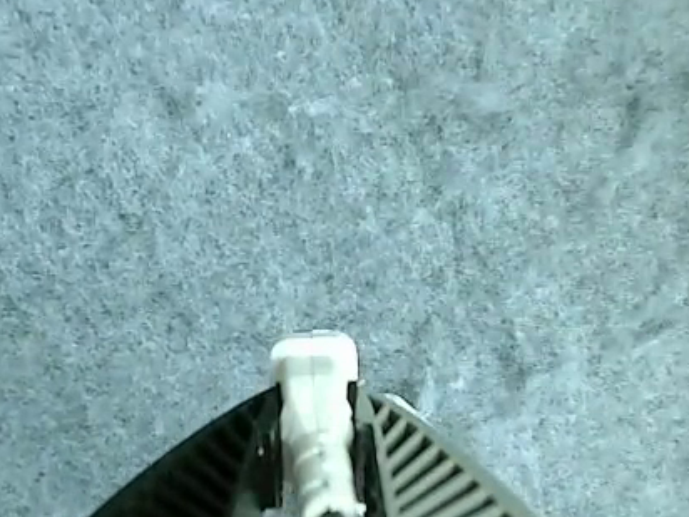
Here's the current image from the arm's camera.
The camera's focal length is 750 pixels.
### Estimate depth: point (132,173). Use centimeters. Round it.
about 18 cm

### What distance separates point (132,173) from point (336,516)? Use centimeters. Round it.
about 10 cm

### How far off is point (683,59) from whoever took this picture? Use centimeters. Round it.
about 18 cm

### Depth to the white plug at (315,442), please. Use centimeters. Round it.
about 12 cm

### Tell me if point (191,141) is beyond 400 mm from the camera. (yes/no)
no

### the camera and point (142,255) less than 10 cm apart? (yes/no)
no

